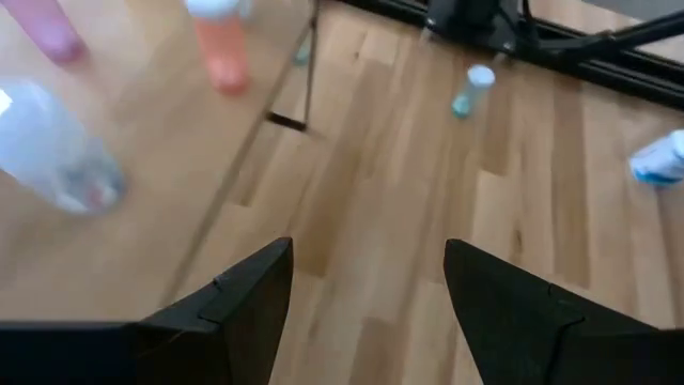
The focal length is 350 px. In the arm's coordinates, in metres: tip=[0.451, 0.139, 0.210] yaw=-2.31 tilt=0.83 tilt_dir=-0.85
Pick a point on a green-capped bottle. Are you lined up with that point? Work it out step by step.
Green-capped bottle: at (469, 91)
Where the gripper would land if lowered vertically: (327, 332)
Offset right in the image: about 0.155 m
Offset up in the image: about 0.253 m
Image right, in the arm's axes = (cos(yaw), sin(yaw)) = (cos(-2.31), sin(-2.31)) = (-0.674, -0.739)
Image up, in the arm's axes = (-sin(yaw), cos(yaw)) = (0.739, -0.674)
Move = offset right * image right + offset up * image up = 0.155 * (-0.674, -0.739) + 0.253 * (0.739, -0.674) = (0.082, -0.285) m
New position = tip + move = (0.451, 0.139) + (0.082, -0.285) = (0.533, -0.146) m
Length of the move = sqrt(0.082^2 + (-0.285)^2) = 0.297 m
Lined up (within 0.02 m)? 0.297 >= 0.02, so no
